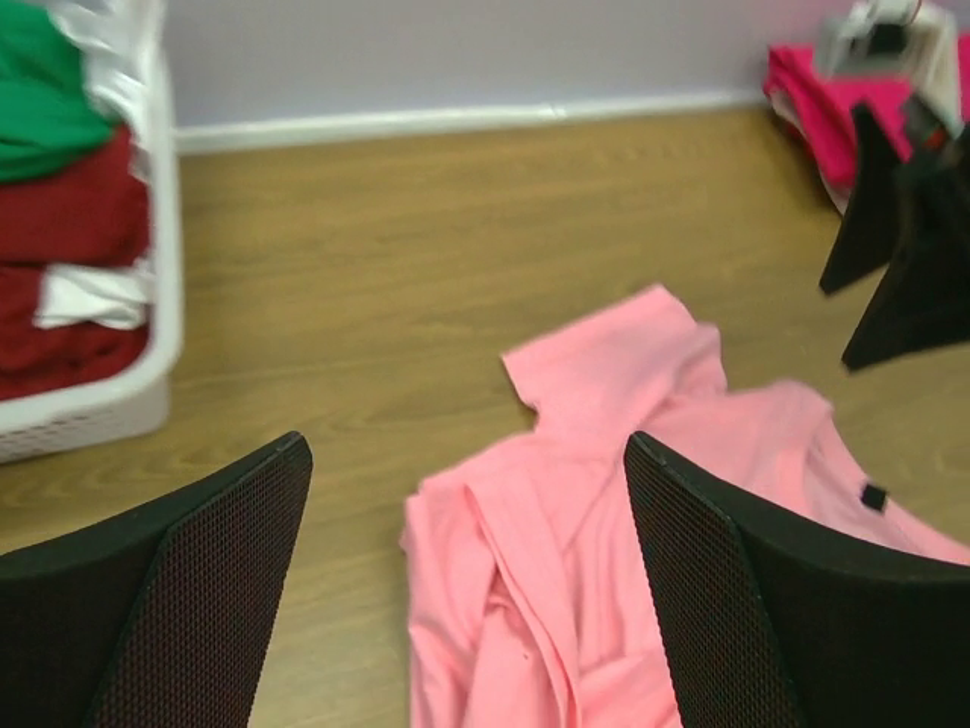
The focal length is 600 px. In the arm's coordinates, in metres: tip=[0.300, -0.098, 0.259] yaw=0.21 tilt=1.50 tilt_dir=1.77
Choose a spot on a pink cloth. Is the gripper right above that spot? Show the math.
Pink cloth: at (534, 628)
Going straight down, the gripper lands at: (432, 643)
Error right in the picture ≈ 0.053 m
Error up in the picture ≈ 0.001 m
Picture right, in the arm's axes = (cos(yaw), sin(yaw)) = (cos(0.21), sin(0.21)) = (0.978, 0.208)
Picture up, in the arm's axes = (-sin(yaw), cos(yaw)) = (-0.208, 0.978)
Move = error right × picture right + error up × picture up = 0.053 × (0.978, 0.208) + 0.001 × (-0.208, 0.978) = (0.052, 0.012) m
Target = tip + move = (0.300, -0.098) + (0.052, 0.012) = (0.352, -0.086) m
Distance to move = √(0.052² + 0.012²) = 0.053 m
Lined up (within 0.02 m)? 0.053 ≥ 0.02, so no
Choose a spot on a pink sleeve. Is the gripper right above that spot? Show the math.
Pink sleeve: at (600, 372)
Going straight down, the gripper lands at: (432, 643)
Error right in the picture ≈ 0.118 m
Error up in the picture ≈ 0.194 m
Picture right, in the arm's axes = (cos(yaw), sin(yaw)) = (cos(0.21), sin(0.21)) = (0.978, 0.208)
Picture up, in the arm's axes = (-sin(yaw), cos(yaw)) = (-0.208, 0.978)
Move = error right × picture right + error up × picture up = 0.118 × (0.978, 0.208) + 0.194 × (-0.208, 0.978) = (0.075, 0.214) m
Target = tip + move = (0.300, -0.098) + (0.075, 0.214) = (0.375, 0.116) m
Distance to move = √(0.075² + 0.214²) = 0.227 m
Lined up (within 0.02 m)? 0.227 ≥ 0.02, so no
